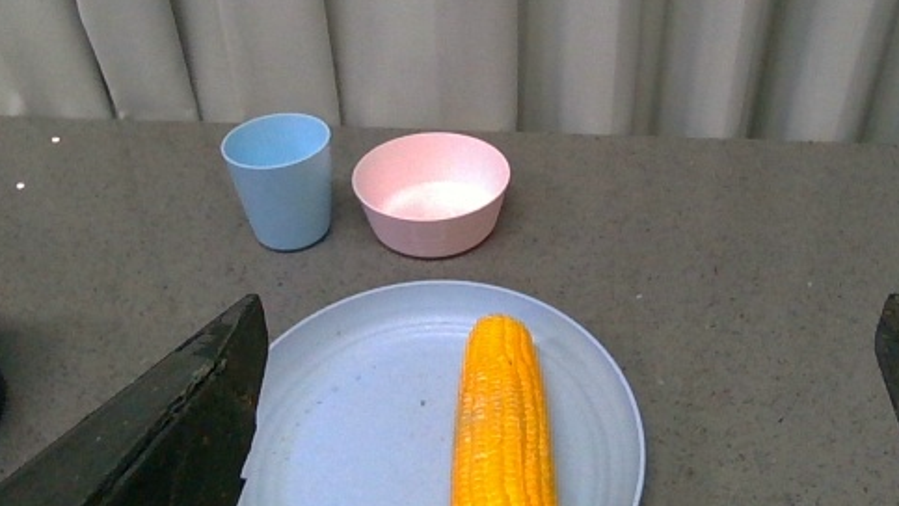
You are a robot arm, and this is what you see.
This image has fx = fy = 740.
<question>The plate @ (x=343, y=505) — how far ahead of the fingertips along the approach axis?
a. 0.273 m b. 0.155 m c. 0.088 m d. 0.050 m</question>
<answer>b</answer>
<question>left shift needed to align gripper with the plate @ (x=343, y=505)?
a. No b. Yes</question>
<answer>b</answer>
